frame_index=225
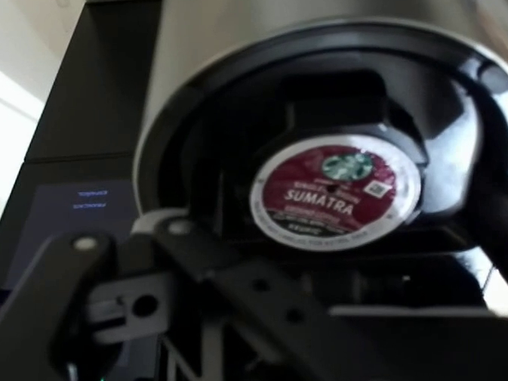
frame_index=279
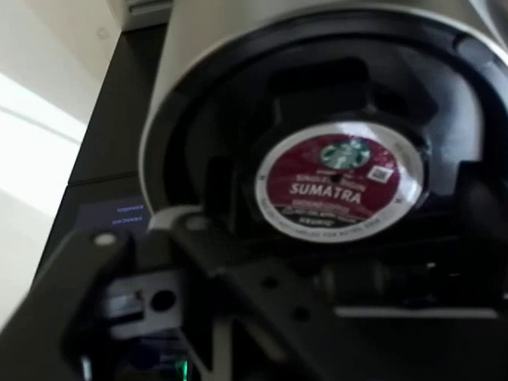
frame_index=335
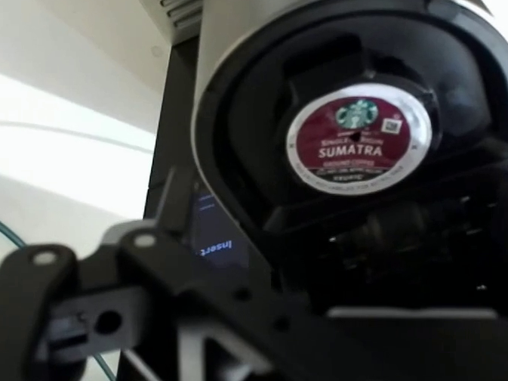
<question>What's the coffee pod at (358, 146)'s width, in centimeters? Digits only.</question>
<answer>5.1</answer>
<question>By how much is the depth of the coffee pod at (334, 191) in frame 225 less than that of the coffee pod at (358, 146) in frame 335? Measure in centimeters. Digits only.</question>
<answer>3.2</answer>
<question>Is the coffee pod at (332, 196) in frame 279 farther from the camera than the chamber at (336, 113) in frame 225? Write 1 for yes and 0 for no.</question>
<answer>1</answer>
